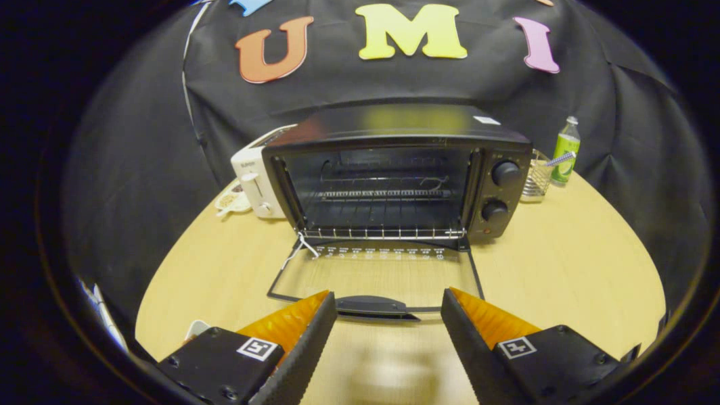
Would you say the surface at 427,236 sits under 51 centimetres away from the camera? yes
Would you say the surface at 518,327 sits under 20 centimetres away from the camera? yes
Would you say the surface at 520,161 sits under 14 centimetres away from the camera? no
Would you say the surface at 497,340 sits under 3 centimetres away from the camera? no
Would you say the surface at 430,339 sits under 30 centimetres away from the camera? yes
